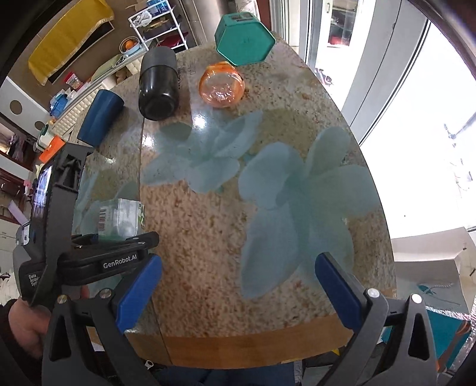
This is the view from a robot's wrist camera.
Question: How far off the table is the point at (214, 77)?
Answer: roughly 6.2 cm

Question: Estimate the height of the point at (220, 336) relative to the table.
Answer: roughly 0.0 cm

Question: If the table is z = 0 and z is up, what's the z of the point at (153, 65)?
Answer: roughly 7.4 cm

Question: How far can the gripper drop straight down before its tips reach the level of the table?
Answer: roughly 7.3 cm

